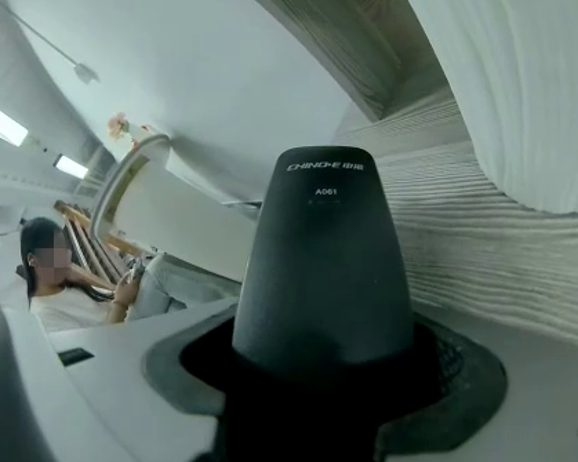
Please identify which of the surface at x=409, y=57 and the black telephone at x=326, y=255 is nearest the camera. The black telephone at x=326, y=255.
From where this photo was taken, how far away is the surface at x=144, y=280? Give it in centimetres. 77.5 cm.
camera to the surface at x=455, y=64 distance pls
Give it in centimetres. 4.2 cm.
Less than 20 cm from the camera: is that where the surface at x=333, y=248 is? Yes.
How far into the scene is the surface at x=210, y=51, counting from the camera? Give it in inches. 13.2 in.
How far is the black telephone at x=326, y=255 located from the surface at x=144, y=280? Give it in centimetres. 93.4 cm.
